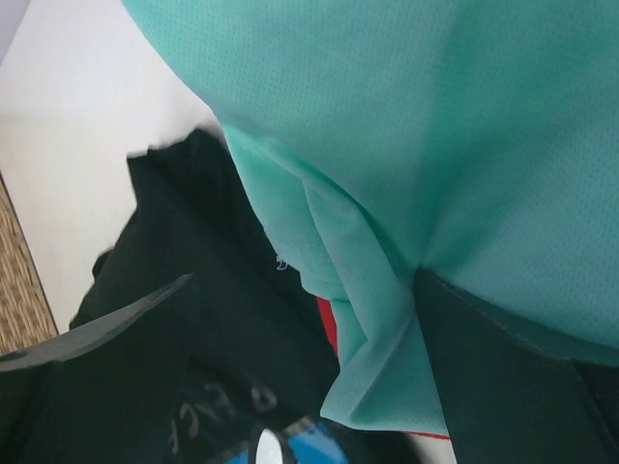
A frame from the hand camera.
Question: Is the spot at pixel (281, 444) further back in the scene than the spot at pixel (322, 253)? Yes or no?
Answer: yes

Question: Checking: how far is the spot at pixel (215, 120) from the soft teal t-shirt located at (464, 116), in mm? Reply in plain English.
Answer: The soft teal t-shirt located at (464, 116) lies at a distance from the spot at pixel (215, 120) of about 169 mm.

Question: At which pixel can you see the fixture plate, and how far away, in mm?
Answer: No fixture plate in view, so I can't say.

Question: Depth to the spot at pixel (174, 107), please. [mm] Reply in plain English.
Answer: In this image, the depth of the spot at pixel (174, 107) is roughly 254 mm.

